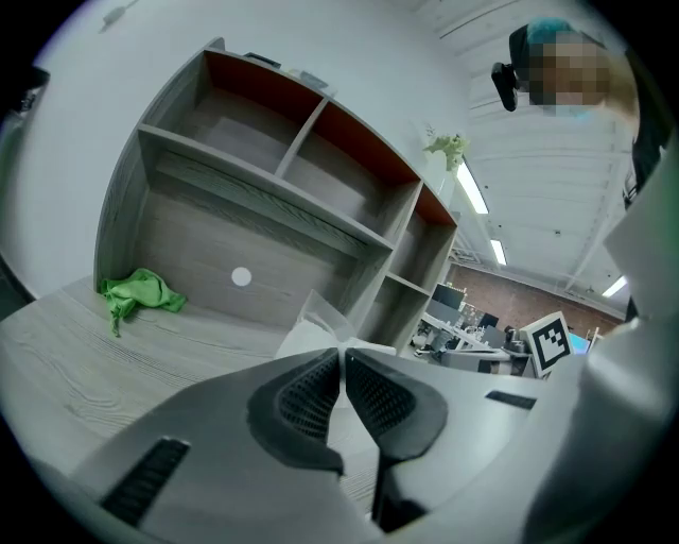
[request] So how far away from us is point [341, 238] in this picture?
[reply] The range from the camera to point [341, 238] is 44.2 cm.
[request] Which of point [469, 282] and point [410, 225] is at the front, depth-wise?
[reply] In the depth comparison of point [469, 282] and point [410, 225], the closer one is point [410, 225].
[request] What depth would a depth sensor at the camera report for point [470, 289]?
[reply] In camera coordinates, point [470, 289] has a depth of 422.3 cm.
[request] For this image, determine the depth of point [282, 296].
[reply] Point [282, 296] has a depth from the camera of 42.8 cm.
